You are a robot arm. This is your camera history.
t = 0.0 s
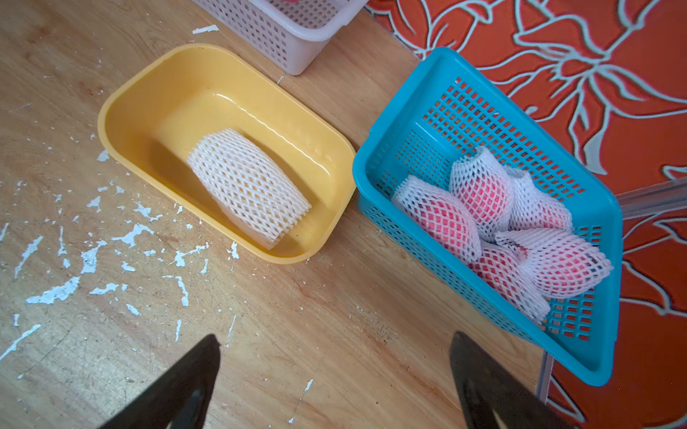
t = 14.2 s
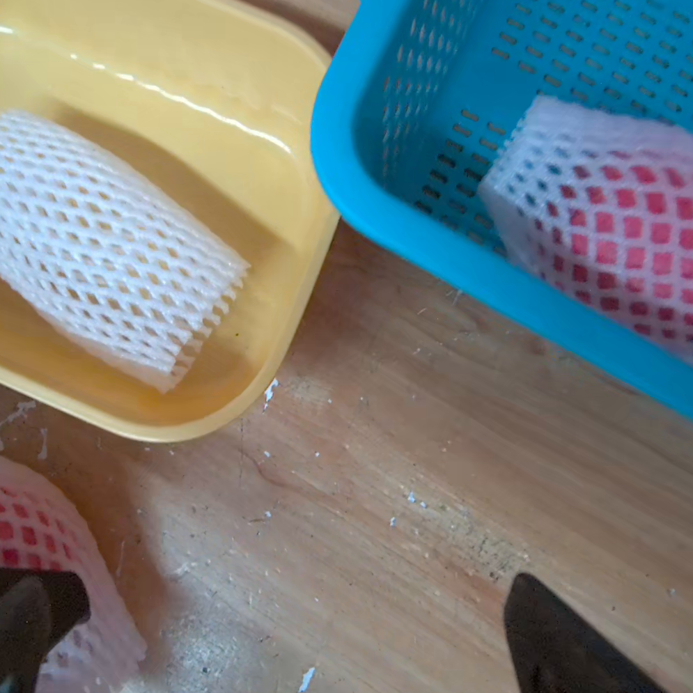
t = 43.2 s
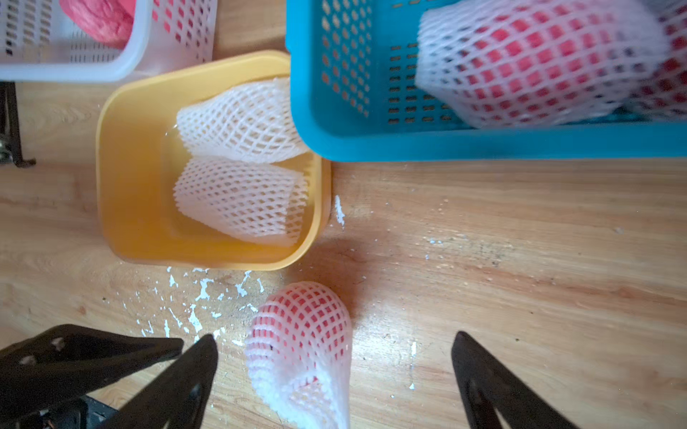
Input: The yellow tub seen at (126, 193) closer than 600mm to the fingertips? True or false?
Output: True
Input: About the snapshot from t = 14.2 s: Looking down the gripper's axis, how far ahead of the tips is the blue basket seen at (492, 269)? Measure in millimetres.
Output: Roughly 68mm.
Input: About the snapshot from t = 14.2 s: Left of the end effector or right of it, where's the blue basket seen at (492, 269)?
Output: Right, that's it.
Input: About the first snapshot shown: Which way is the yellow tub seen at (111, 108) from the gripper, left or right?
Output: My answer: left.
